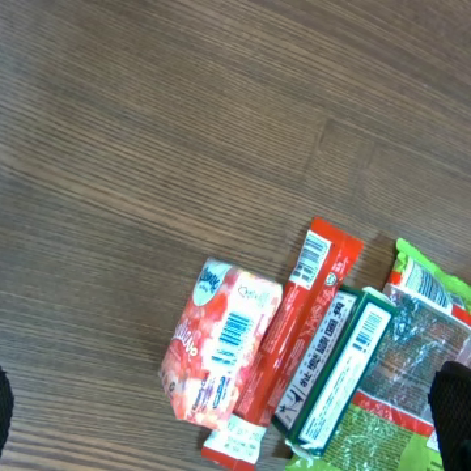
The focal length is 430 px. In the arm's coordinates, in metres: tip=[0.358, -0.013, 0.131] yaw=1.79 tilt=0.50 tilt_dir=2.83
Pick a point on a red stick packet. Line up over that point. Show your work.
Red stick packet: at (331, 249)
Spot straight below the gripper: (152, 289)
Gap right in the image ≈ 0.105 m
Gap up in the image ≈ 0.022 m
Image right, in the arm's axes = (cos(yaw), sin(yaw)) = (cos(1.79), sin(1.79)) = (-0.217, 0.976)
Image up, in the arm's axes = (-sin(yaw), cos(yaw)) = (-0.976, -0.217)
Move = gap right × image right + gap up × image up = 0.105 × (-0.217, 0.976) + 0.022 × (-0.976, -0.217) = (-0.044, 0.098) m
New position = tip + move = (0.358, -0.013) + (-0.044, 0.098) = (0.314, 0.085) m
Distance to move = √((-0.044)² + 0.098²) = 0.107 m
Lined up before the move (within 0.02 m)? 0.107 ≥ 0.02, so no
